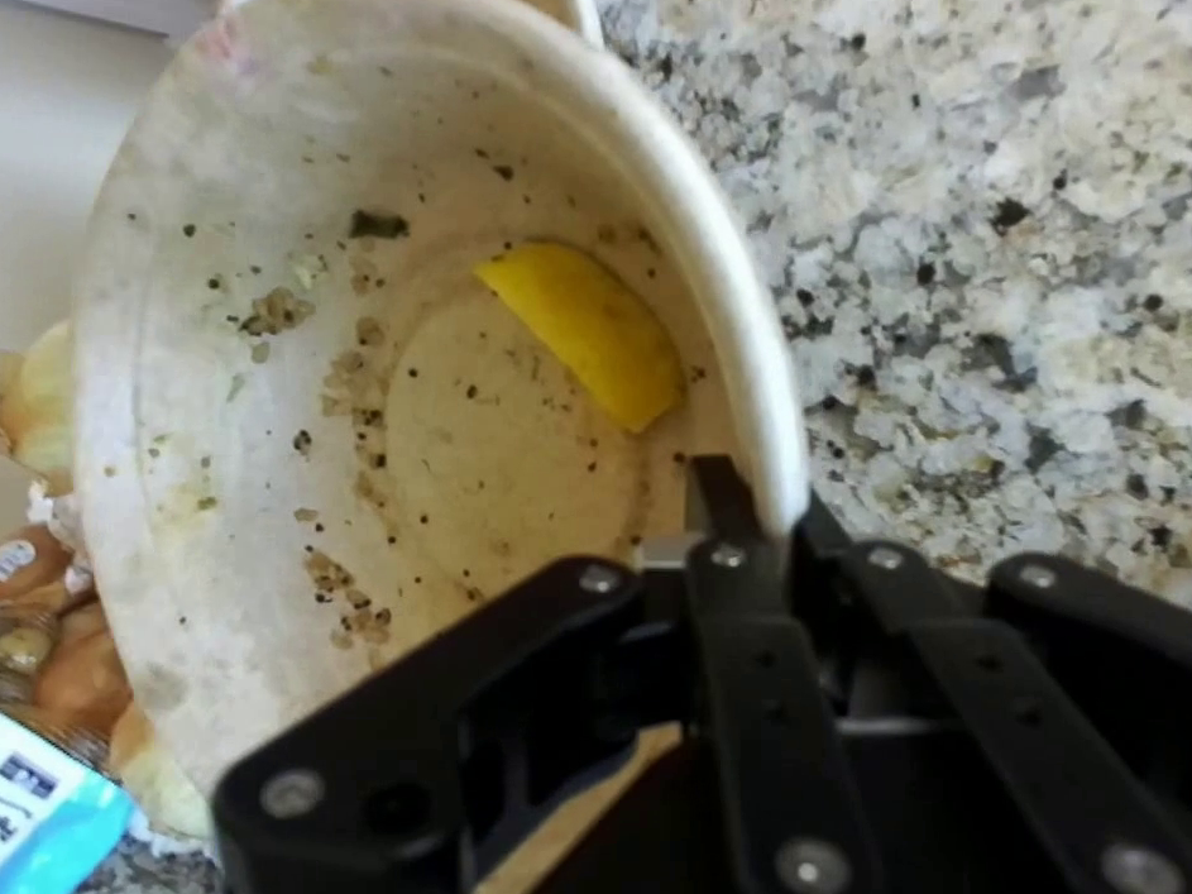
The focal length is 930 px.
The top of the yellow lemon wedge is 12.2 cm above the countertop.
